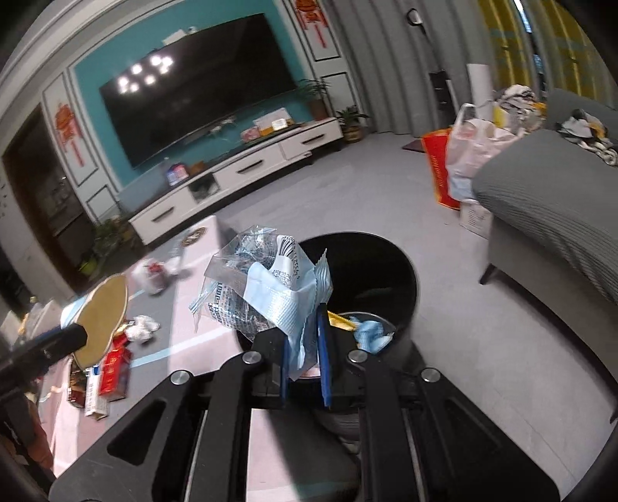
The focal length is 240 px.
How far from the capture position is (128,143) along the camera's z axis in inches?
58.98

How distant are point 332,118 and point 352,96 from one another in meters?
0.535

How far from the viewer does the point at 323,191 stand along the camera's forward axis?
60.24 inches

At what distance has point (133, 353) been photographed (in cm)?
29.1

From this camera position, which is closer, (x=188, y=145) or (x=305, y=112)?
(x=188, y=145)

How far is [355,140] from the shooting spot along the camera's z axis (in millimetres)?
2248

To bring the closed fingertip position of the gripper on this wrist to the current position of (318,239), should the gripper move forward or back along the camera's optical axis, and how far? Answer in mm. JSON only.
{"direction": "forward", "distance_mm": 222}

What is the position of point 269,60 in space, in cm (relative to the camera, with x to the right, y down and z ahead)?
(-33.0, -174.2, 164.6)

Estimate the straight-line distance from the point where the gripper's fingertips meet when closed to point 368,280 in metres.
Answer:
0.252

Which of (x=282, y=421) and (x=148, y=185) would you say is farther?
(x=148, y=185)

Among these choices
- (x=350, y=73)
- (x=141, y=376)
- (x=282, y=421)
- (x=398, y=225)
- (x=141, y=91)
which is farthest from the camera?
(x=350, y=73)

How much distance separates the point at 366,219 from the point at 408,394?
43.97 inches

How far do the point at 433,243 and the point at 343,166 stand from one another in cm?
116.0

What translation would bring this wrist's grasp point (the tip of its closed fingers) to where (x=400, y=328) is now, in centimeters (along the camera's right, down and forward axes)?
(8.4, 3.4, 6.6)

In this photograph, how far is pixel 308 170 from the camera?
195.4 cm

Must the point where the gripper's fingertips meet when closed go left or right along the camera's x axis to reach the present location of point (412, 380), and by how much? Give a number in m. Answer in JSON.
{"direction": "right", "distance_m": 0.035}

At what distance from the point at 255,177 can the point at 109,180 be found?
4.745 feet

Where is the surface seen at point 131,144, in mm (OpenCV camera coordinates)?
(-1529, -938, 1513)

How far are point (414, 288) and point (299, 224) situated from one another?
109.5cm

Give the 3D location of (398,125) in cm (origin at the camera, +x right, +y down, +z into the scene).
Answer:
(93.5, -126.7, 202.7)

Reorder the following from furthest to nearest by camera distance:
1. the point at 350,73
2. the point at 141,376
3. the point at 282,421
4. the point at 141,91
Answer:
1. the point at 350,73
2. the point at 141,91
3. the point at 141,376
4. the point at 282,421

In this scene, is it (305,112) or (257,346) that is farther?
(305,112)

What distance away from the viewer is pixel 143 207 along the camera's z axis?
5.342 ft

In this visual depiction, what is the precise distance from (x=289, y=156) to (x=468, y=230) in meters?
1.564

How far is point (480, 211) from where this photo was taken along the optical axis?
701 mm

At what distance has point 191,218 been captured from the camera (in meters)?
1.858

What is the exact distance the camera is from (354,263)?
1.166 feet
